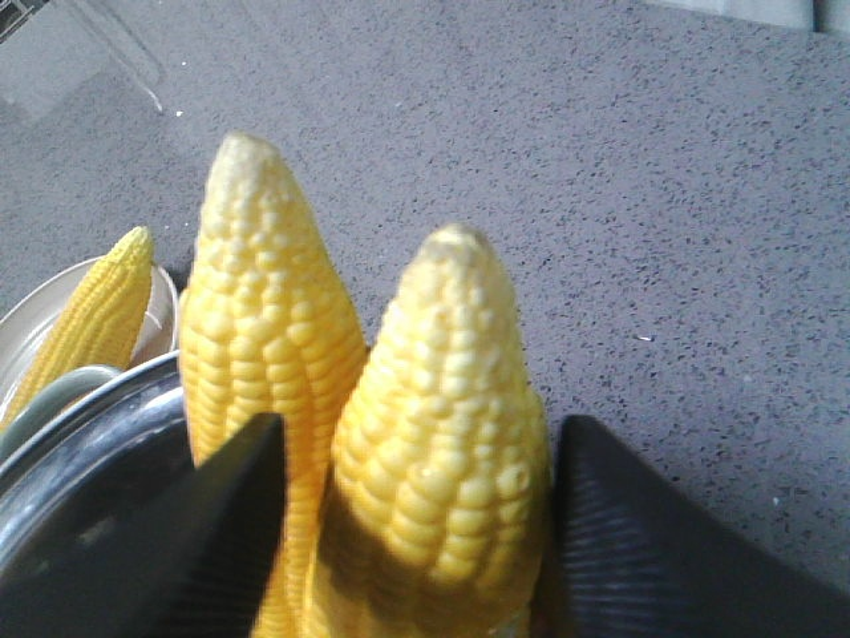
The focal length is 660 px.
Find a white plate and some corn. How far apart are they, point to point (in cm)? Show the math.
White plate: pixel (24, 328), depth ≈ 48.0 cm
Corn: pixel (429, 550), depth ≈ 10.5 cm
Gap in the image plane ≈ 29.1 cm
Depth gap = 48.0 - 10.5 = 37.5 cm
Distance = √(gap in the image plane² + depth gap²) = √(29.1² + 37.5²) = 47.5 cm
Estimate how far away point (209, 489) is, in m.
0.10
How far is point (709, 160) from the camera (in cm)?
34.3
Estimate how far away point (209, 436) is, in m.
0.10
